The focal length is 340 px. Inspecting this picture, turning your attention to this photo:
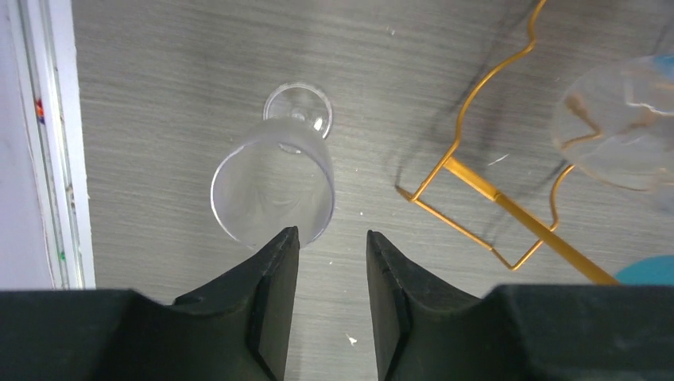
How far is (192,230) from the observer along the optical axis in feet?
1.252

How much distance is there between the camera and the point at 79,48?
0.306 metres

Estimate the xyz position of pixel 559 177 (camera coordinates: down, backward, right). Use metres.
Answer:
(-0.016, -0.380, 0.249)

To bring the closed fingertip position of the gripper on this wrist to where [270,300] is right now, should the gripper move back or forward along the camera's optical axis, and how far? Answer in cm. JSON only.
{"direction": "back", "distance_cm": 6.3}

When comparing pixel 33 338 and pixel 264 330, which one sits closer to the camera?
pixel 33 338

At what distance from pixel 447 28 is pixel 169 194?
0.324m

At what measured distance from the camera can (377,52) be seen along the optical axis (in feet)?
1.059

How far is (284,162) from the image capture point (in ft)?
1.175

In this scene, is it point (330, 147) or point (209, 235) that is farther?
point (209, 235)

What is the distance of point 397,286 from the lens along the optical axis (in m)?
0.081

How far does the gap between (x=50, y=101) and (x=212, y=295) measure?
14.51 inches

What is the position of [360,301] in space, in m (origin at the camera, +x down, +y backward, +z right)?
(0.139, -0.433, 0.030)

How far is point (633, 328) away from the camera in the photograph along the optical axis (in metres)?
0.032

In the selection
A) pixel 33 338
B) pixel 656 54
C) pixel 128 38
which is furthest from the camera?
pixel 656 54

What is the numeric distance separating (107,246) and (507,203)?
429 mm

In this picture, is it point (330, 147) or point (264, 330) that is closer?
point (264, 330)

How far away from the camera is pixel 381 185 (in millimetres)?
374

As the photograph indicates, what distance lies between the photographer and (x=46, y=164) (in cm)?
35.6

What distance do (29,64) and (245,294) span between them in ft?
1.245

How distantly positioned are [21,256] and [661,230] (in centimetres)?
76.1

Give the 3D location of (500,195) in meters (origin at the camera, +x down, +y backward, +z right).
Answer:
(0.004, -0.332, 0.159)

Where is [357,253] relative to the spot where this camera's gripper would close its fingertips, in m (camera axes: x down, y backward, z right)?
(0.055, -0.257, 0.027)

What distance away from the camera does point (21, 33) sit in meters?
0.300

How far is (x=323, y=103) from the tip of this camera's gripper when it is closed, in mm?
215

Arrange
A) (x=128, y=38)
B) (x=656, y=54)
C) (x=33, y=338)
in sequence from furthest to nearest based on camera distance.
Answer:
(x=656, y=54) → (x=128, y=38) → (x=33, y=338)

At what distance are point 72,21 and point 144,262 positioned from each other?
0.250m

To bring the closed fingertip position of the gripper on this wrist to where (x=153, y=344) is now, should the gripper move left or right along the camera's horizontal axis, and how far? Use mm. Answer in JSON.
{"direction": "left", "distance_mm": 18}
